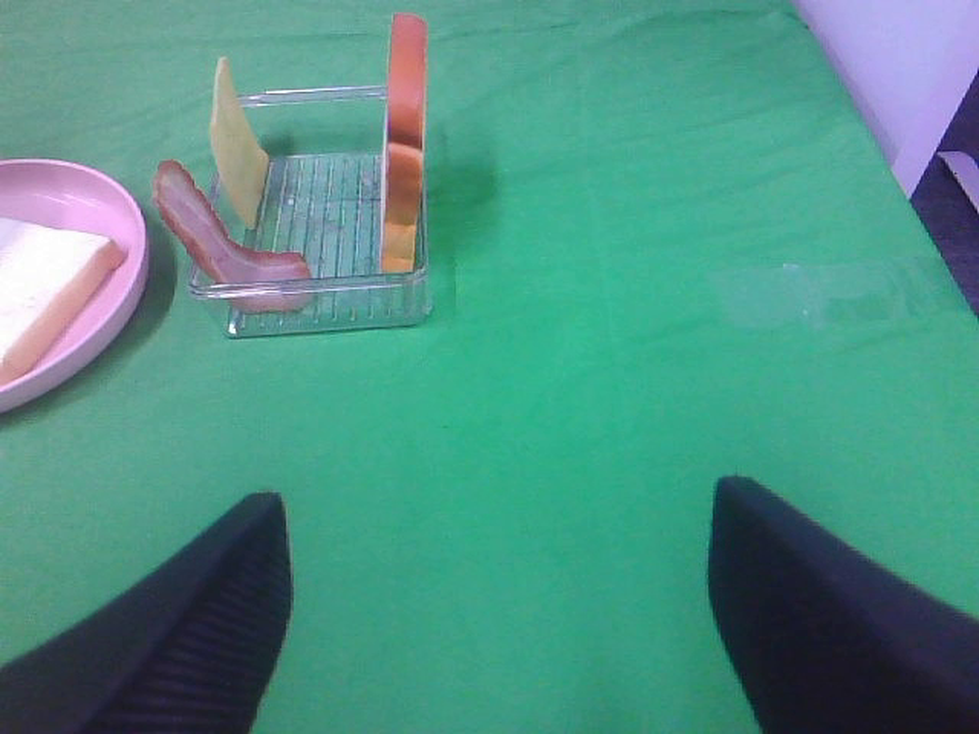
- To slide the cheese at pixel 52,268 toward the centre of the photo, which side of it should you push on, right or left?
Options: right | left
- left
- If air were blown at the bacon strip at pixel 181,202 from the outside inward toward the photo's middle, which way would the bacon strip at pixel 181,202 be pushed, right or left?
Options: left | right
- right
